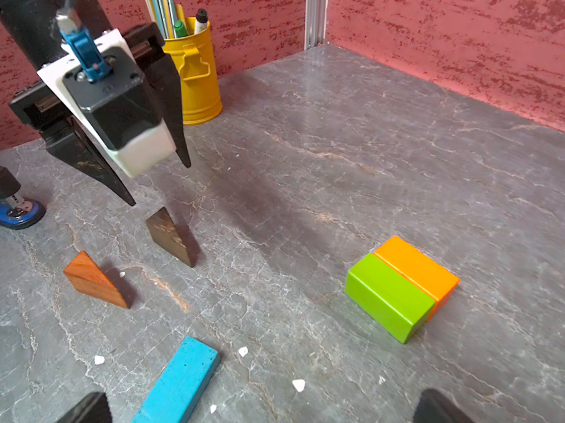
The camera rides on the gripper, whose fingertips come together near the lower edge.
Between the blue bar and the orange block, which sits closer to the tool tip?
The blue bar.
